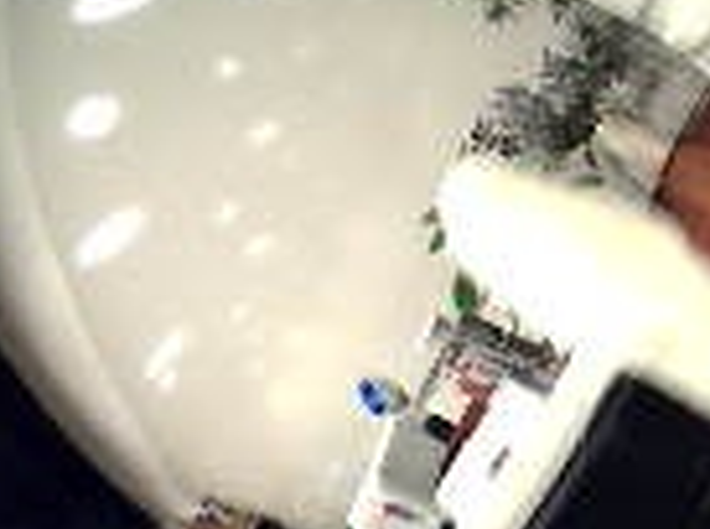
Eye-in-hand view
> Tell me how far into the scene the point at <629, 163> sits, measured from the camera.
0.371 meters
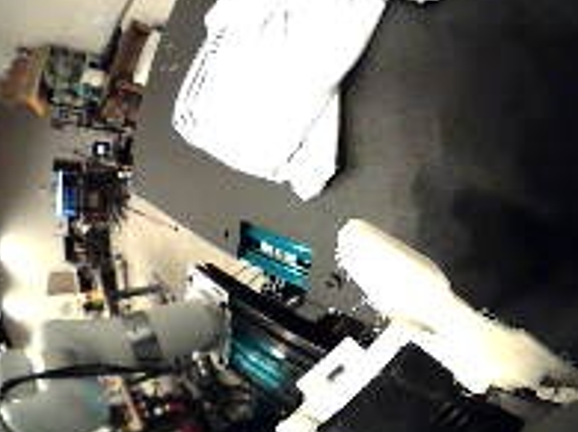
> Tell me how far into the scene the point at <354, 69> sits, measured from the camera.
0.153 meters
